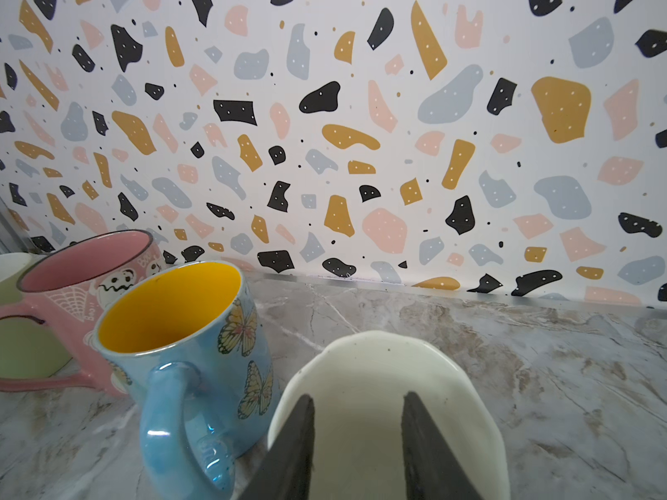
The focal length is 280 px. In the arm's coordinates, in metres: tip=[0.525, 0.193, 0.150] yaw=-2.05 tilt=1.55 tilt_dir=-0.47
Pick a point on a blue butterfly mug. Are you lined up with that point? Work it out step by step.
Blue butterfly mug: pixel (171, 321)
Going straight down, the gripper lands: below the picture
Offset right in the picture ≈ -0.137 m
Offset up in the picture ≈ 0.098 m
Picture right, in the arm's axes = (cos(yaw), sin(yaw)) = (cos(-2.05), sin(-2.05)) = (-0.461, -0.887)
Picture up, in the arm's axes = (-sin(yaw), cos(yaw)) = (0.887, -0.461)
Move = offset right · picture right + offset up · picture up = -0.137 · (-0.461, -0.887) + 0.098 · (0.887, -0.461) = (0.150, 0.076) m
New position = tip + move = (0.525, 0.193) + (0.150, 0.076) = (0.675, 0.269) m
Distance to move = √(0.150² + 0.076²) = 0.168 m
Lined up (within 0.02 m)? 0.168 ≥ 0.02, so no
